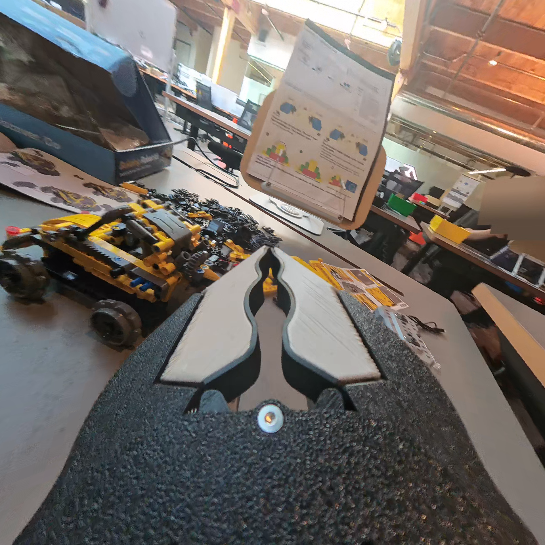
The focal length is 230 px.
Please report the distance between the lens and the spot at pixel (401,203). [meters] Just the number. 1.865
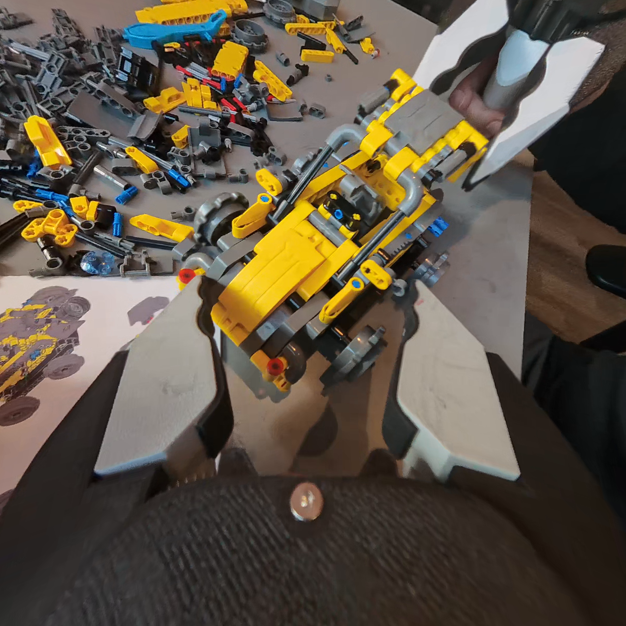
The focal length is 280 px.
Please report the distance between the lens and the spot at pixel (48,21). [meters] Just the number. 0.235
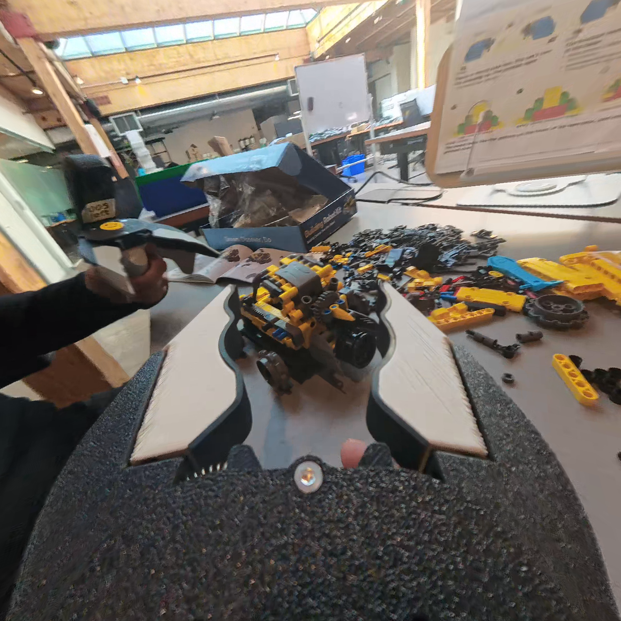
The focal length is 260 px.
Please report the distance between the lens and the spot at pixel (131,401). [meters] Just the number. 0.071
